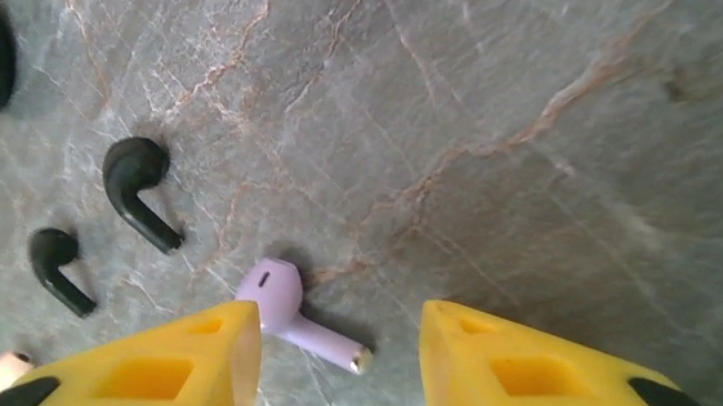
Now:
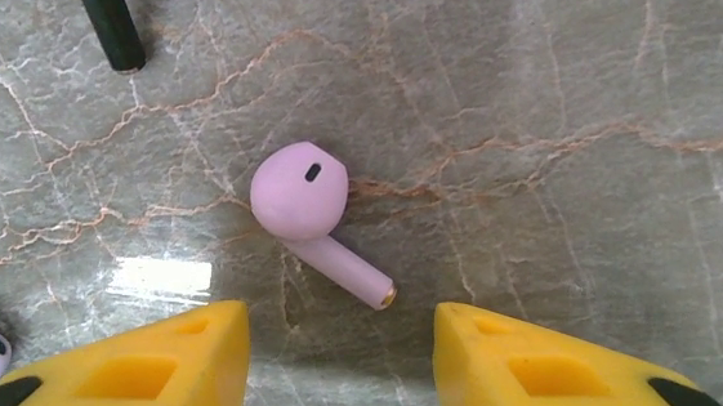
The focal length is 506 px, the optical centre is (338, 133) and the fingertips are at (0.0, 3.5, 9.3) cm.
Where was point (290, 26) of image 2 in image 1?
[236, 184]
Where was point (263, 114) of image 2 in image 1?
[247, 247]
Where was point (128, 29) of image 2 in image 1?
[162, 226]
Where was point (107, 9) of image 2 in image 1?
[144, 221]
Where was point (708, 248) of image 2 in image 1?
[591, 224]
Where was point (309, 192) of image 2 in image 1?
[265, 294]
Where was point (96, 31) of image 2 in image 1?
[145, 235]
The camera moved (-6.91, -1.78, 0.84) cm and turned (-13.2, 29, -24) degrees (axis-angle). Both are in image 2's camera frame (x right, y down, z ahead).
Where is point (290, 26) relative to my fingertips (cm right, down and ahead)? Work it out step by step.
Match in image 1: (236, 184)
Lens distortion: small
With the camera's turn undone = (236, 184) rotated by (13.2, -29, 24) degrees = (-78, -61)
Parallax in x = -78 - 290 = -368 px
Pixels from centre = -78 - 338 = -416 px
Depth = (focal length * move right - pixels from centre * move ahead) / parallax = (506 * (-6.91) - (-416) * 0.84) / (-368) = (-3496.46 - (-349.44)) / (-368) = -3147.02 / (-368) = 8.6 cm
Right of the camera = (x - centre x) * depth / focal length = (290 - 338) * 8.6 / 506 = -0.8 cm
Down from the camera = (y - centre y) * depth / focal length = (26 - 133) * 8.6 / 506 = -1.8 cm
From the fingertips = (right, down, depth) - fingertips = (-0.8, -1.8, 8.6) - (0.0, 3.5, 9.3) = (-0.8, -5.3, -0.7) cm
If I closed now, would that point be between the fingertips? no
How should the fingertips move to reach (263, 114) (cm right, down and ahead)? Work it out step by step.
Match in image 1: (247, 247)
Lens distortion: small
With the camera's turn undone = (247, 247) rotated by (13.2, -29, 24) degrees = (-89, 22)
Parallax in x = -89 - 263 = -352 px
Pixels from centre = -89 - 338 = -427 px
Depth = (focal length * move right - pixels from centre * move ahead) / parallax = (506 * (-6.91) - (-427) * 0.84) / (-352) = (-3496.46 - (-358.68)) / (-352) = -3137.78 / (-352) = 8.9 cm
Right of the camera = (x - centre x) * depth / focal length = (263 - 338) * 8.9 / 506 = -1.3 cm
Down from the camera = (y - centre y) * depth / focal length = (114 - 133) * 8.9 / 506 = -0.3 cm
From the fingertips = (right, down, depth) - fingertips = (-1.3, -0.3, 8.9) - (0.0, 3.5, 9.3) = (-1.3, -3.8, -0.4) cm
If I closed now, would that point be between the fingertips? no
